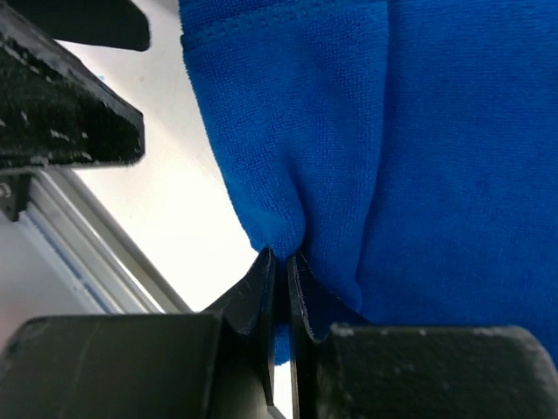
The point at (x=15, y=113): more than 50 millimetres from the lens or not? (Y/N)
Y
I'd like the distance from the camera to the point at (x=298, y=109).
I'd estimate 11.9 centimetres.
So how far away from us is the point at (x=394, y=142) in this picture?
About 12.5 centimetres.
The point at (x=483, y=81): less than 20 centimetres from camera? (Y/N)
Y
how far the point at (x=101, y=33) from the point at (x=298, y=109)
Close to 8.2 centimetres.
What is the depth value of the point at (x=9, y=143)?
Roughly 6.7 centimetres from the viewpoint.
